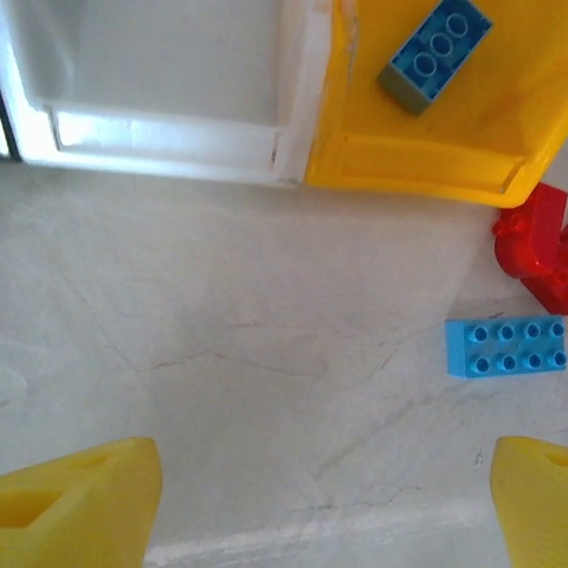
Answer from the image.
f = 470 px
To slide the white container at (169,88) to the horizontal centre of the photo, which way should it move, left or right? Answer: right
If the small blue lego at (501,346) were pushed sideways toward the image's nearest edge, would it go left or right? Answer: right
